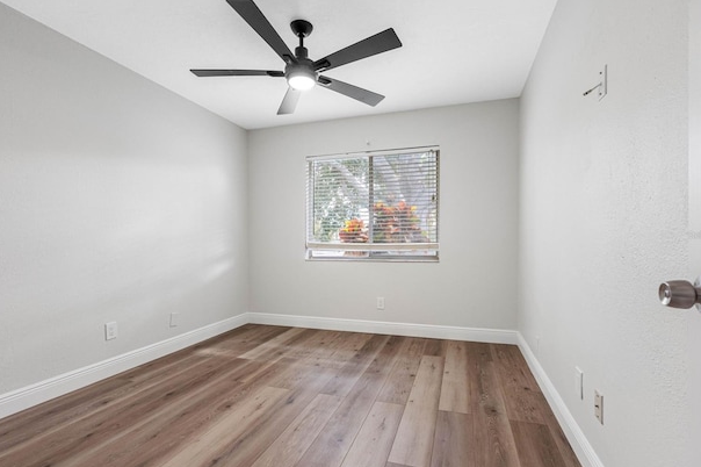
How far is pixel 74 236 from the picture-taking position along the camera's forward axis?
2.39 meters

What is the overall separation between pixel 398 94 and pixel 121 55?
7.49 ft

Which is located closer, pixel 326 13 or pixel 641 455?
pixel 641 455

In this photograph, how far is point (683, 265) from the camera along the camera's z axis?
32.4 inches

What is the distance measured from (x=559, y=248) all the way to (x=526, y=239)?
1022mm

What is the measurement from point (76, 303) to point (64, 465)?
3.80 feet

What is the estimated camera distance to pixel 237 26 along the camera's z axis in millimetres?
2192

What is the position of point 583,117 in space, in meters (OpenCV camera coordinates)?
(1.07, -0.53, 1.51)

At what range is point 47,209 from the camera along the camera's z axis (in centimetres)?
223

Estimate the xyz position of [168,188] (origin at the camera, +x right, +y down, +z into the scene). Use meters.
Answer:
(-1.69, -0.42, 3.15)

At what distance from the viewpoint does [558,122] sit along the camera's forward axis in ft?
6.22

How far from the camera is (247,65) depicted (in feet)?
8.84

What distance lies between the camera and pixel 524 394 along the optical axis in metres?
2.21

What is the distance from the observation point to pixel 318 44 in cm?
238

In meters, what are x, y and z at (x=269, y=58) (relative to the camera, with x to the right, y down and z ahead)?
(-0.62, -1.35, 2.60)

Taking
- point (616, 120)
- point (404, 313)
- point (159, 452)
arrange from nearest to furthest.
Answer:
point (616, 120) → point (159, 452) → point (404, 313)

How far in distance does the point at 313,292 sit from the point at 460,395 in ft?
6.98

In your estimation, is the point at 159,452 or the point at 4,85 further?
the point at 4,85

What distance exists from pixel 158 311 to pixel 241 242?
1312 mm

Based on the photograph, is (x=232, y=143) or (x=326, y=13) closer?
(x=326, y=13)

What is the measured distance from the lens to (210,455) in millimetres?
1634

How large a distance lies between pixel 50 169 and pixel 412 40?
2588mm

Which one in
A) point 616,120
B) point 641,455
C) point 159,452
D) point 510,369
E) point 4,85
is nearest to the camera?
point 641,455
